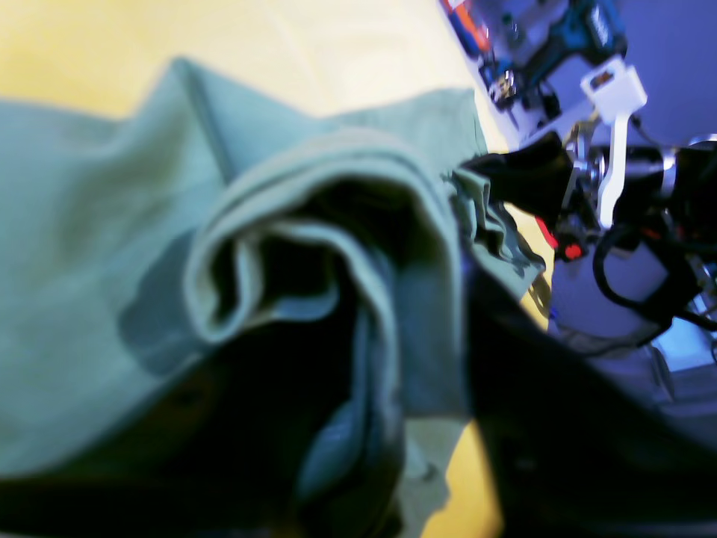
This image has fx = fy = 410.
In terms of distance to the camera, between pixel (415, 60) and pixel (629, 131) the larger belongs to pixel (415, 60).
The image puts pixel (393, 47) at a depth of 34.4 cm.
In terms of distance to the camera, between pixel (406, 45) and pixel (17, 60) the larger belongs to pixel (406, 45).
From pixel (629, 131) to pixel (415, 60) it is 19.8 cm.
From where the picture was taken, pixel (116, 94) is about 13.3 cm away.
In this image, the depth of pixel (10, 44) is roughly 11.7 cm.
The vector from pixel (17, 60) to pixel (406, 45) has a length of 33.1 cm.
Going straight from pixel (10, 44) to pixel (116, 94) covers 2.6 cm.
